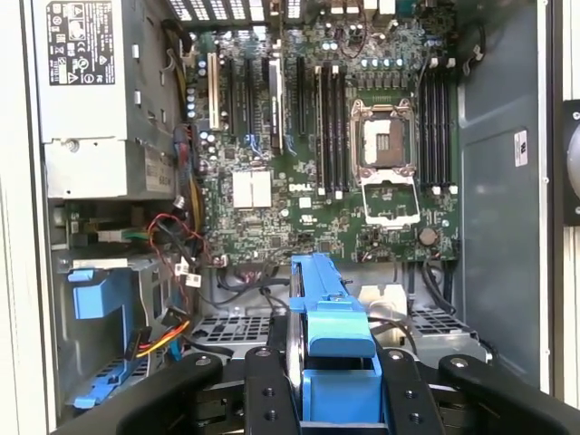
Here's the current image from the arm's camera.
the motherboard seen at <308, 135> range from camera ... 43.6 cm
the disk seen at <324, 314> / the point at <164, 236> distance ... 29.5 cm
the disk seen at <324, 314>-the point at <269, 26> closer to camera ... the disk seen at <324, 314>
